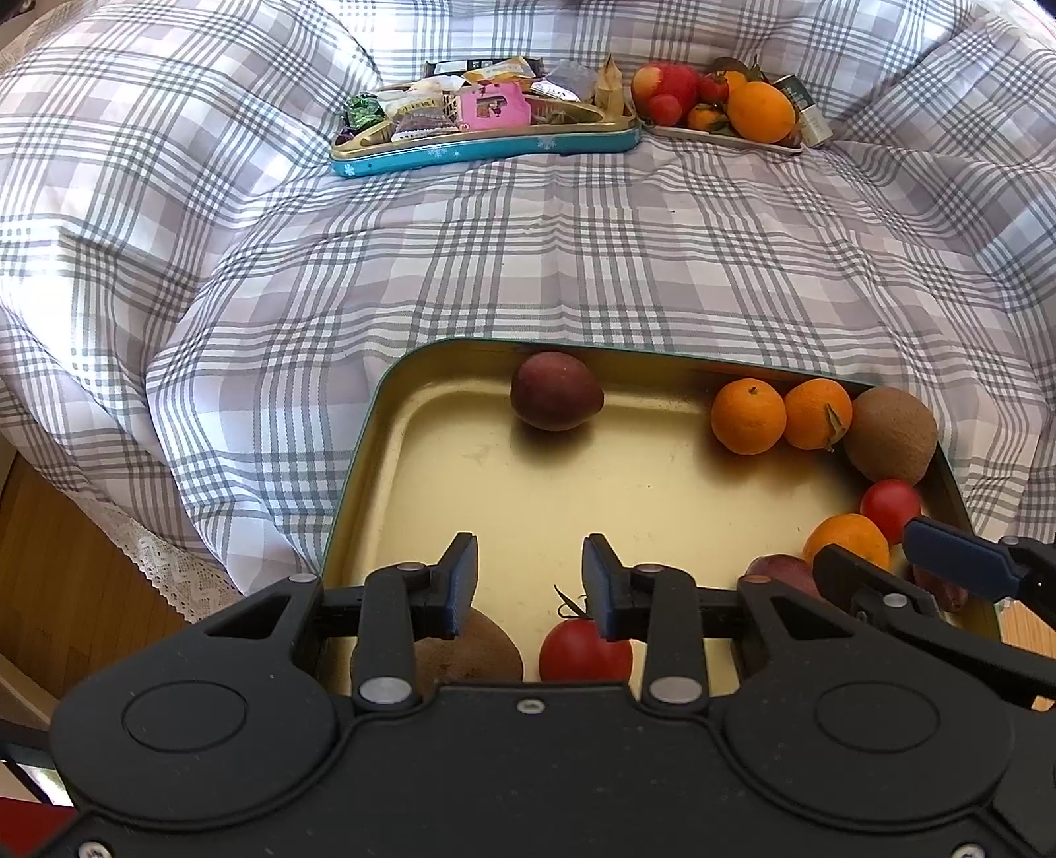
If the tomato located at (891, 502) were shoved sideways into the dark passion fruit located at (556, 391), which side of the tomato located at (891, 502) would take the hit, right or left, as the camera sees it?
left
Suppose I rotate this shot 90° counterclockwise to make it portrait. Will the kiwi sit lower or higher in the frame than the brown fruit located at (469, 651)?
higher
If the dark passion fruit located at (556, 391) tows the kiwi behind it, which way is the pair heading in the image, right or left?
left
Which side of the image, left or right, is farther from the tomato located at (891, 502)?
left
